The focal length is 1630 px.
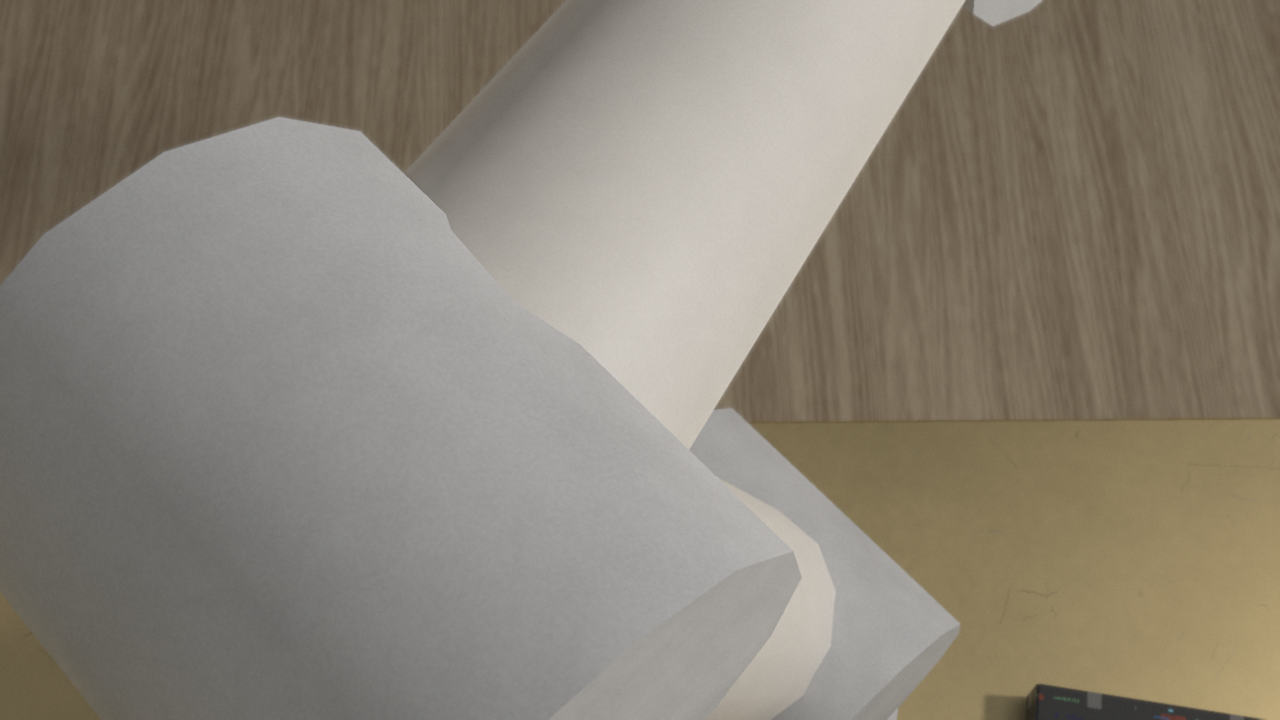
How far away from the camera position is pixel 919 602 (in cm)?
53.6

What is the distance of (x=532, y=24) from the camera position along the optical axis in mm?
1684

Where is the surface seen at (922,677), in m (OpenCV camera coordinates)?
(0.101, 0.113, 0.581)

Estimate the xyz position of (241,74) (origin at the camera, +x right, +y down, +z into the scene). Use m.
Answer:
(-0.403, -0.289, 1.648)

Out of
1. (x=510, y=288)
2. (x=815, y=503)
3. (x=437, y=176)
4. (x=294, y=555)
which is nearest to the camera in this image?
(x=294, y=555)

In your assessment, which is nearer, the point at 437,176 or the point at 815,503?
the point at 437,176

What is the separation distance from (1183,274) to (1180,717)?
3.241 ft

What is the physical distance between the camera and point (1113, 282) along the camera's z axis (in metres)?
1.552

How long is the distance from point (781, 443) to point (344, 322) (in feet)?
1.602

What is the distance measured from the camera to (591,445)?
0.244m

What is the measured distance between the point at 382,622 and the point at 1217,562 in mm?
554

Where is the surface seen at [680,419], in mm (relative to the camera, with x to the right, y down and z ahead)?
(7, 11, 294)

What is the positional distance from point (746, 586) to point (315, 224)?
0.088 metres

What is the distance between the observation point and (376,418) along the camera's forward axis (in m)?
0.236

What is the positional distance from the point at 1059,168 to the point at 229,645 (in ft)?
4.853

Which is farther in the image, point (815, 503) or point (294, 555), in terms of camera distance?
point (815, 503)

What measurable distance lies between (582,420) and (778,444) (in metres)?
0.478

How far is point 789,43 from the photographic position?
1.100 feet

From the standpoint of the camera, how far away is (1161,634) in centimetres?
68.1

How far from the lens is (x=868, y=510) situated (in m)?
0.705

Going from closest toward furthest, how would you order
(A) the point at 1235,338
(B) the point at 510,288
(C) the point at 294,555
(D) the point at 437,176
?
(C) the point at 294,555
(B) the point at 510,288
(D) the point at 437,176
(A) the point at 1235,338

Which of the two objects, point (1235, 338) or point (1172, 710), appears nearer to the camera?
point (1172, 710)

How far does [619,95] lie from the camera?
0.309 m
